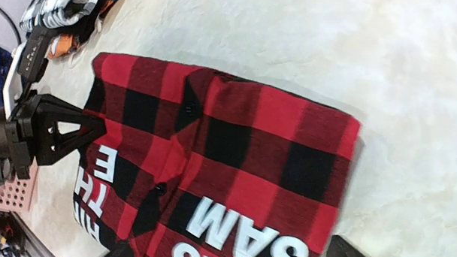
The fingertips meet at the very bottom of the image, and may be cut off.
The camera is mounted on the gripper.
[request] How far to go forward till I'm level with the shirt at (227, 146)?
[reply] 130 mm.
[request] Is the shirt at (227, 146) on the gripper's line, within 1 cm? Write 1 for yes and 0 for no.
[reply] 0
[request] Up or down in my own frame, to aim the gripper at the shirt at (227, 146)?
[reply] Down.
